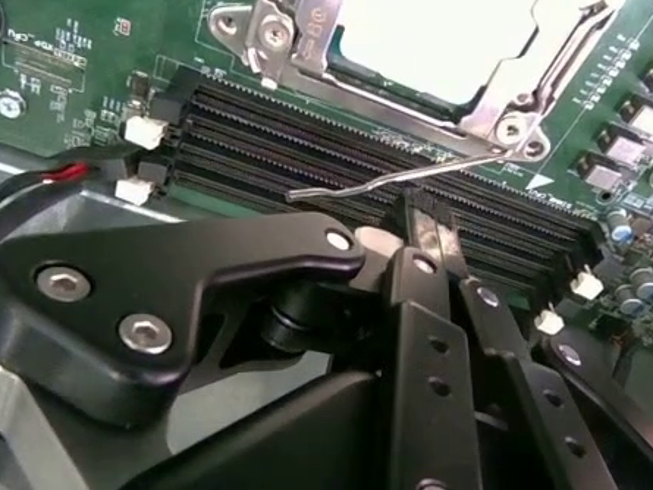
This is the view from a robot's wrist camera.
Compute the norm of the vector from the point at [250, 244] to the silvery cpu cover near [282, 21]. Answer in a sentence.
The real-world distance between the point at [250, 244] and the silvery cpu cover near [282, 21] is approximately 71 millimeters.
What's the depth of the silvery cpu cover near [282, 21] in this frame? Answer in a sentence.
The camera is separated from the silvery cpu cover near [282, 21] by 146 millimeters.
Distance of the point at [633, 231] from the lens? Answer in a sentence.
The estimated depth of the point at [633, 231] from the camera is 187 millimeters.
